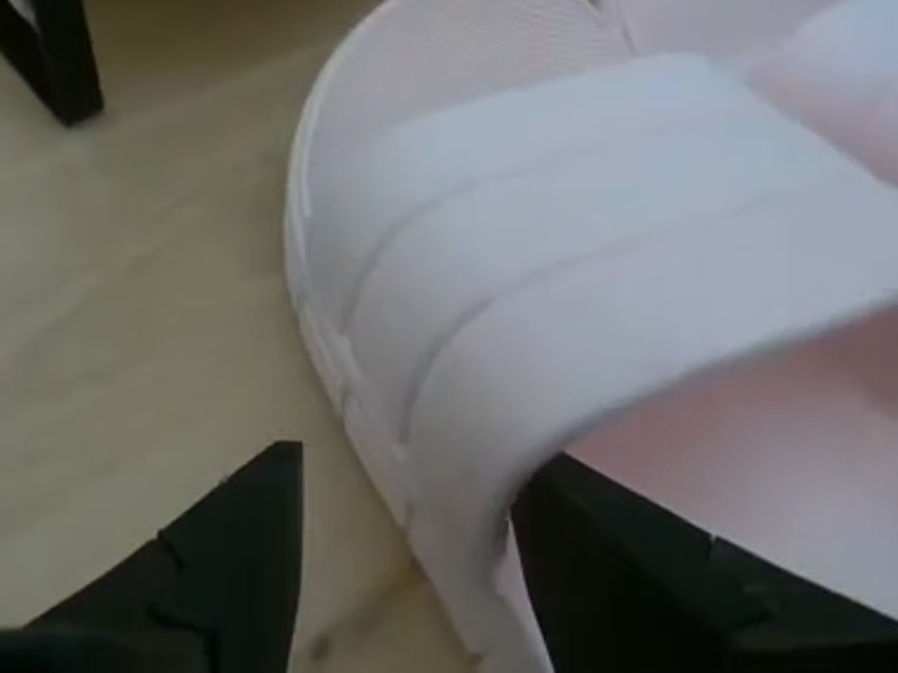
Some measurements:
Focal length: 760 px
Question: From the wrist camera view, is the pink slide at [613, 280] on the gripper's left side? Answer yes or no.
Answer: no

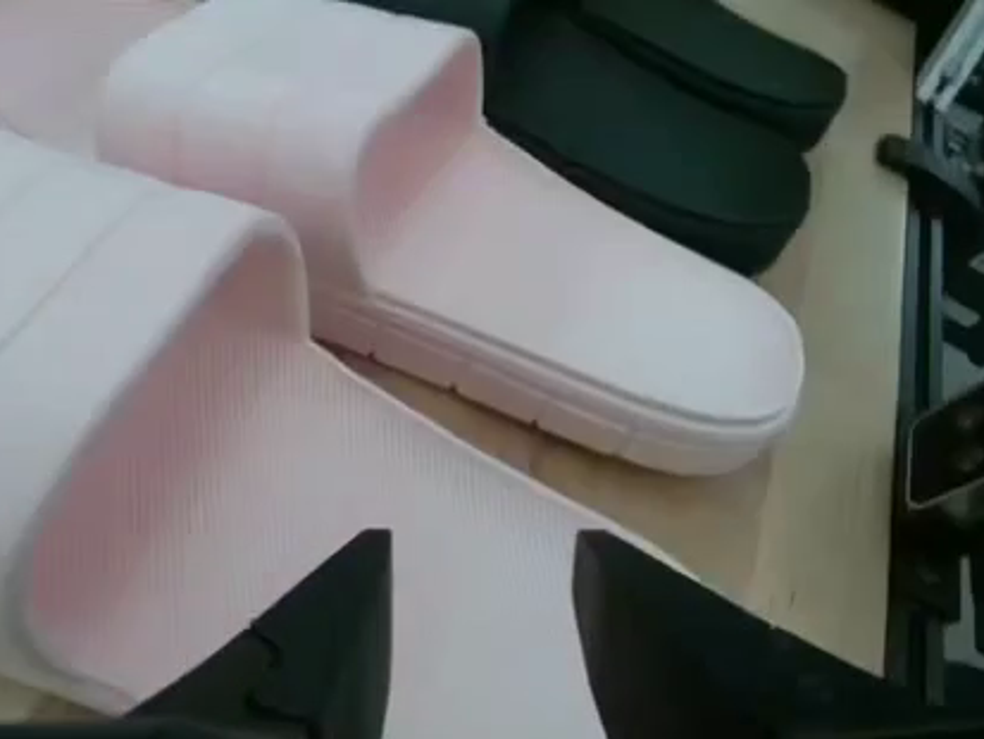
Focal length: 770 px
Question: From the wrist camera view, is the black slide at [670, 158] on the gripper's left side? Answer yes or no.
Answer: no

